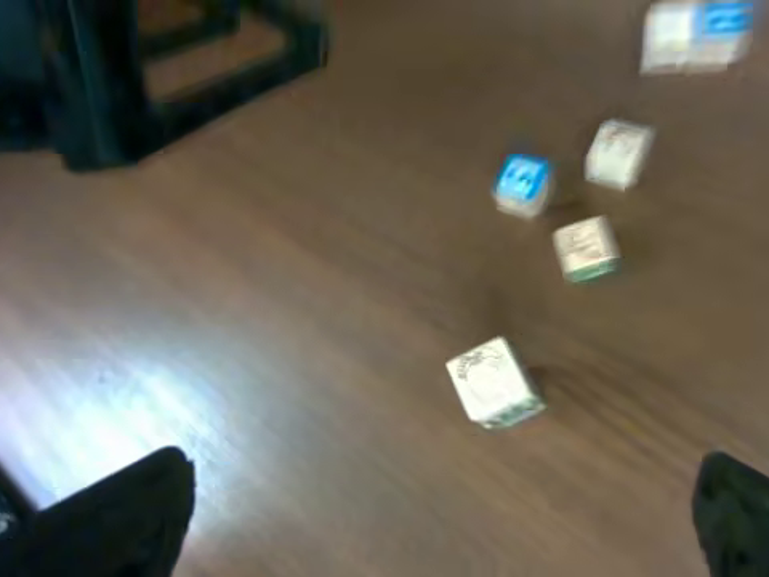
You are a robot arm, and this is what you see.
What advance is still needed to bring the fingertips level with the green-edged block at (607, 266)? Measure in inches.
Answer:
9.7
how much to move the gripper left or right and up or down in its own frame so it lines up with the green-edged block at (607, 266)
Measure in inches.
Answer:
4.3 right, 2.3 down
